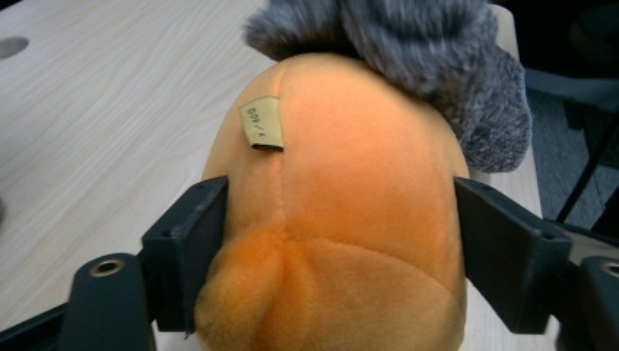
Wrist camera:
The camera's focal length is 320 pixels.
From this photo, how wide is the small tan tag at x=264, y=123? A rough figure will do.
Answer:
10 millimetres.
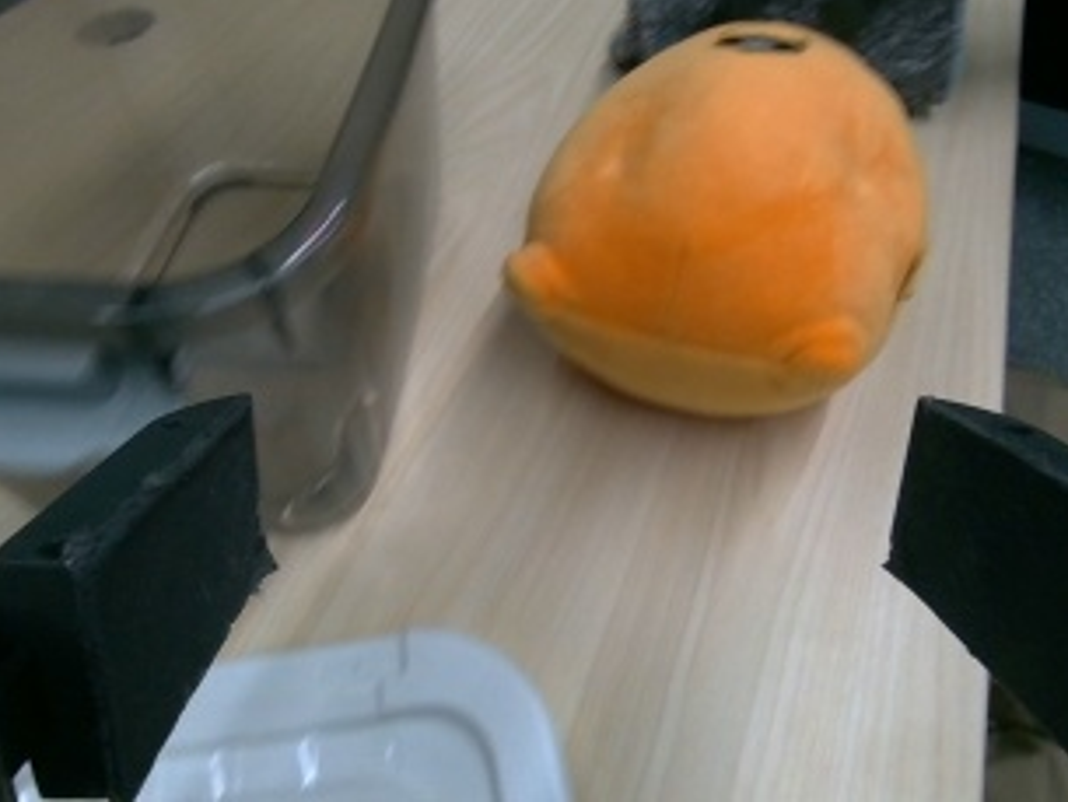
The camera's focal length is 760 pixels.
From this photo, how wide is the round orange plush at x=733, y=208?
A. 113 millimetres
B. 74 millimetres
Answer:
A
